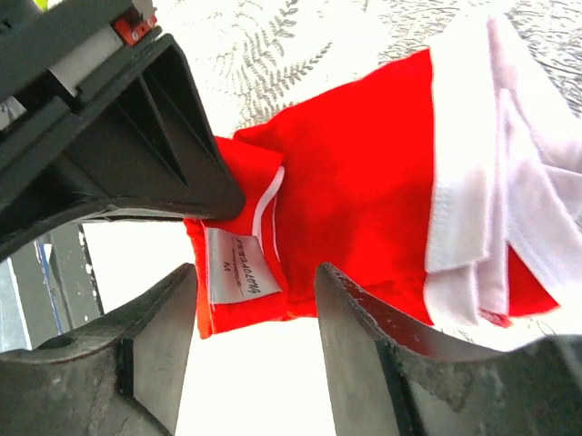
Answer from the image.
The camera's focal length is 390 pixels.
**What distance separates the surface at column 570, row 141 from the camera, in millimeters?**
148

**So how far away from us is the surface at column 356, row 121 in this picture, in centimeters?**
17.9

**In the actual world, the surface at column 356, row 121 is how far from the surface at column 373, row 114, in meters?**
0.008

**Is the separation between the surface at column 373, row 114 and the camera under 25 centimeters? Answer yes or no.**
Yes

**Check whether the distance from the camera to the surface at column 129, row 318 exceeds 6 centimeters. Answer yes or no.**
Yes

